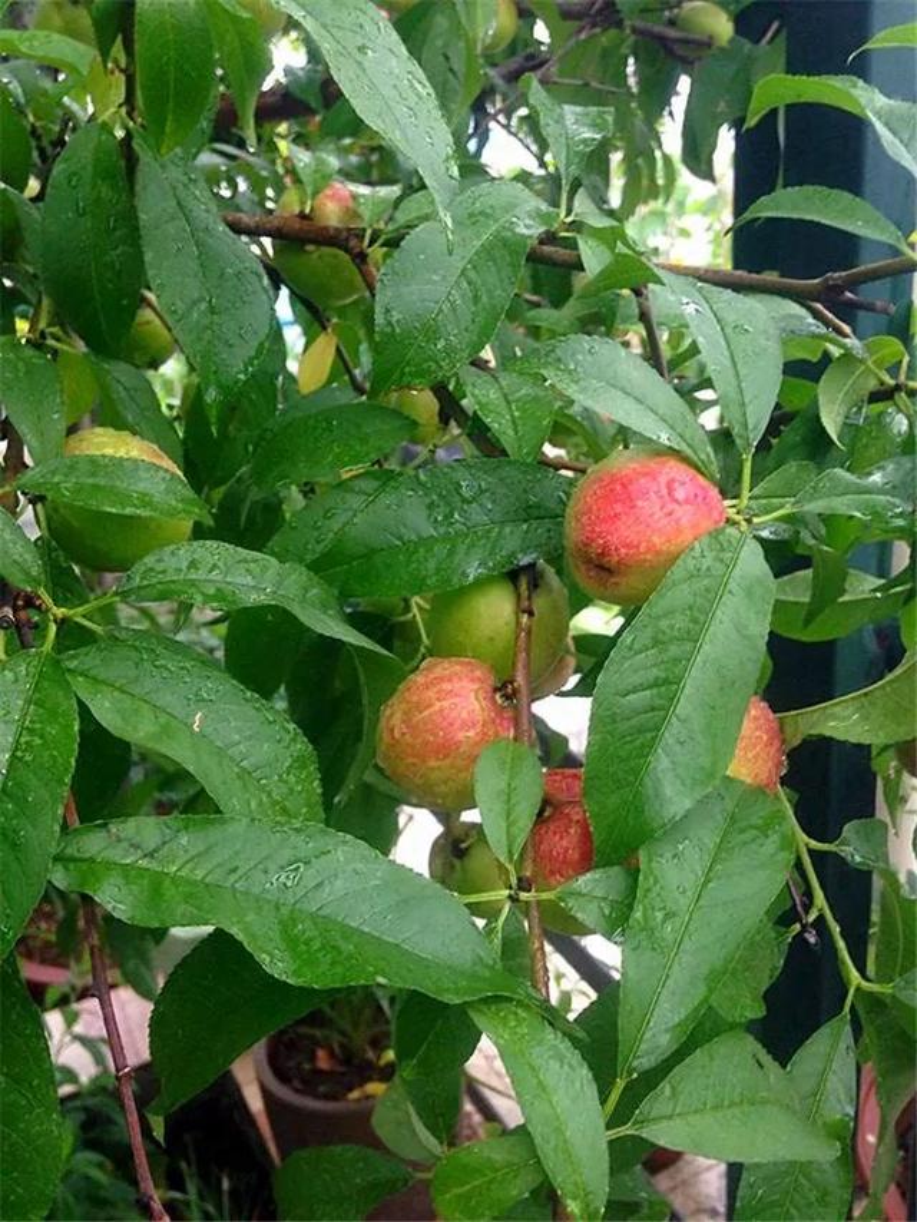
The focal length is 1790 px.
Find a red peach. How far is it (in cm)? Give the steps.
Position in the image: (636, 523)
Edge pixels: (576, 579), (694, 469)
Size in the image = sqrt((694 - 576)^2 + (579 - 469)^2) = 161 px
True size ≈ 4.9 cm
Distance from the camera = focal length * true size / size in the image = 1790 * 4.9 / 161 = 54.5 cm
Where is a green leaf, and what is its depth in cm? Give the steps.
Position in the image: (285, 901)
Edge pixels: (62, 841), (526, 992)
Size in the image = sqrt((526 - 62)^2 + (992 - 841)^2) = 488 px
True size ≈ 12.9 cm
Distance from the camera = focal length * true size / size in the image = 1790 * 12.9 / 488 = 47.3 cm
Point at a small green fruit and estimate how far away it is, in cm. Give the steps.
Position in the image: (112, 527)
Edge pixels: (109, 570), (116, 429)
Size in the image = sqrt((116 - 109)^2 + (570 - 429)^2) = 141 px
True size ≈ 4.8 cm
Distance from the camera = focal length * true size / size in the image = 1790 * 4.8 / 141 = 60.9 cm
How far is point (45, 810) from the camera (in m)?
0.47
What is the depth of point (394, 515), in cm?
57.1
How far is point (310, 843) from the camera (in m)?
0.48
